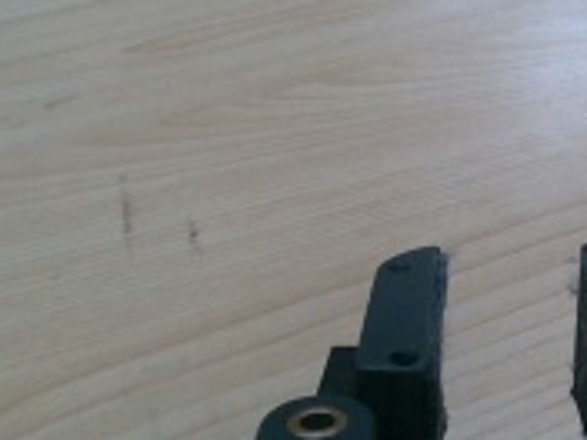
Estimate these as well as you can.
depth of pixel (291, 151)
10.8 in.
Which has more distance from the camera: pixel (38, 41) or pixel (261, 221)?
Pixel (38, 41).
Which object, pixel (55, 245) or pixel (481, 321), has more distance to the camera?
Pixel (55, 245).
Is the camera closer to pixel (68, 85) than to pixel (121, 295)?
No.
How far is it from pixel (55, 245) over to pixel (68, 85)?
3.5 in.
